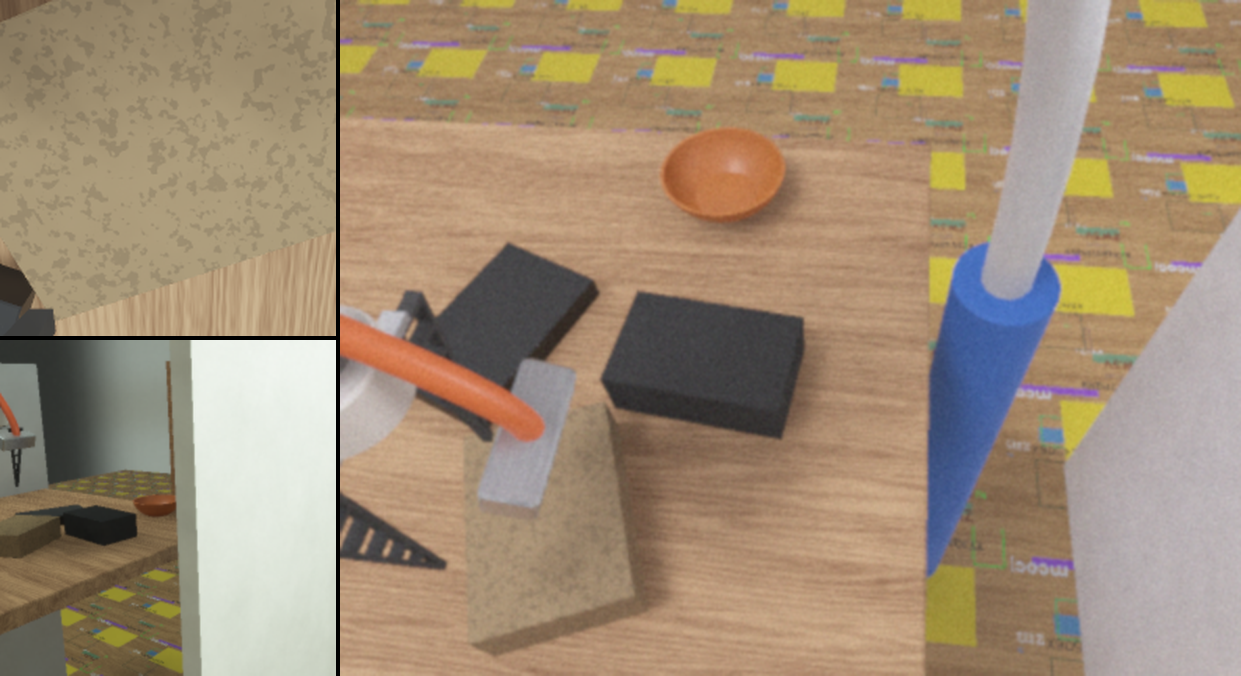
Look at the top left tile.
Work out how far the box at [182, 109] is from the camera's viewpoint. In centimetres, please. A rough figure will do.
16 cm
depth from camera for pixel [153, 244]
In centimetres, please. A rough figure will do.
18 cm
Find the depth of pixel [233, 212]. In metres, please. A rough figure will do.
0.17 m
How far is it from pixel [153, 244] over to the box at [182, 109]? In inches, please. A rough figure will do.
2 in
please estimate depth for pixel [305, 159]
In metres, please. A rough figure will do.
0.16 m
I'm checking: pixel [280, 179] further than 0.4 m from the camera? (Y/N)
N
